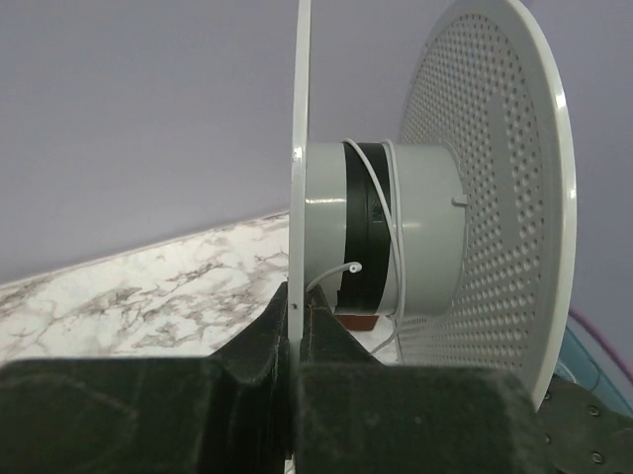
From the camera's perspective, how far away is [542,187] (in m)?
0.10

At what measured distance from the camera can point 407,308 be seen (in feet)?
0.53

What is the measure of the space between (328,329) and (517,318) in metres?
0.06

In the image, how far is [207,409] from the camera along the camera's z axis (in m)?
0.04

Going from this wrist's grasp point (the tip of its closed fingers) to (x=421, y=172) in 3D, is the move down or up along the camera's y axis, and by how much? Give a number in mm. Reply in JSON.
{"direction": "up", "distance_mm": 46}

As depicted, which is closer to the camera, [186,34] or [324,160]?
[324,160]

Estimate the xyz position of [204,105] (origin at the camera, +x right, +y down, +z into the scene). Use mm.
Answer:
(-155, -184, 520)

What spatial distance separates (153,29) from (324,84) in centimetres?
26.2

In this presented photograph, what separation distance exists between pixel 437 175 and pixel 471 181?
0.047 ft

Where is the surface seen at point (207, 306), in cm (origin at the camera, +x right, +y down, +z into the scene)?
(-19.1, 11.1, 65.9)

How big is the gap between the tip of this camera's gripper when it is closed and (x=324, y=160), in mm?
52

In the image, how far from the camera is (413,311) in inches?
6.39

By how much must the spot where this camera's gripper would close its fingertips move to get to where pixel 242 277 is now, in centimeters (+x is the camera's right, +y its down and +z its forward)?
(-13.3, 4.7, 55.7)

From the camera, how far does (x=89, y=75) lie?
41.6 centimetres

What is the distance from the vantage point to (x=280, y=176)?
0.73 metres

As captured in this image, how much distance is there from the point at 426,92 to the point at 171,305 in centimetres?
57.6

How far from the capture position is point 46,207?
531 mm

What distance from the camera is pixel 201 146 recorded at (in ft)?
1.90

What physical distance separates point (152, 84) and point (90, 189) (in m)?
0.19

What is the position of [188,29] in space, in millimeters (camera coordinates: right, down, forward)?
(-146, -238, 428)

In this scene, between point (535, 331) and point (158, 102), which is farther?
point (158, 102)

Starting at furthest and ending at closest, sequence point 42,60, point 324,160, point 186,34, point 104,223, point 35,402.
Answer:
point 104,223, point 186,34, point 42,60, point 324,160, point 35,402

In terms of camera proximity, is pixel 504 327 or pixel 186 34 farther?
pixel 186 34

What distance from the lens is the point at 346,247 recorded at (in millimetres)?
148

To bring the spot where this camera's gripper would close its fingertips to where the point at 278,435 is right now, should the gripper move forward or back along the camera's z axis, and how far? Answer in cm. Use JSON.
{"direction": "back", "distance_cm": 8.2}

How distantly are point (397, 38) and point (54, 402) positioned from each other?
0.66m

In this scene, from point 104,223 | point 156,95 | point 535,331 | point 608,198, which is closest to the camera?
point 535,331
